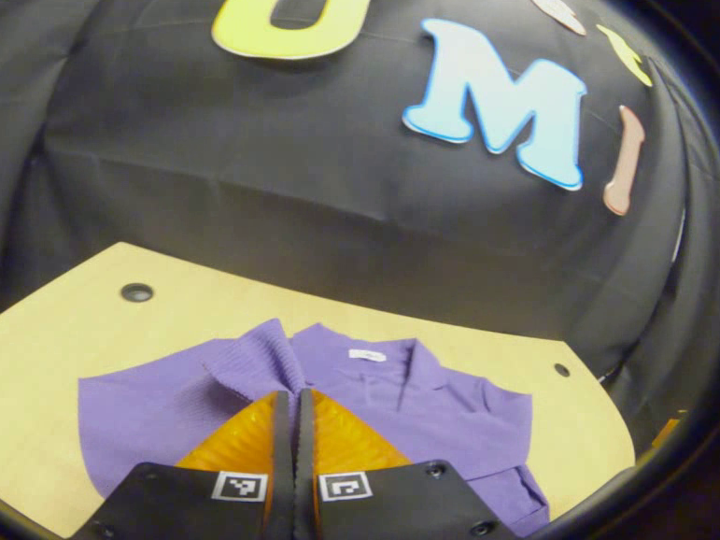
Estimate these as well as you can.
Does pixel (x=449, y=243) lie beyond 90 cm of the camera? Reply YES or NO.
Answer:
NO
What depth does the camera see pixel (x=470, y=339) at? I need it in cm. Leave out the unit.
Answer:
59.2
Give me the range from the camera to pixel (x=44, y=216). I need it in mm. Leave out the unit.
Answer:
462
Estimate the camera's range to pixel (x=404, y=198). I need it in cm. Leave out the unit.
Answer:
50.8
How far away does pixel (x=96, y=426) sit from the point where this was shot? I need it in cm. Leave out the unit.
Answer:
15.9
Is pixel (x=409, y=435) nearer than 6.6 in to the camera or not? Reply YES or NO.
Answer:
NO
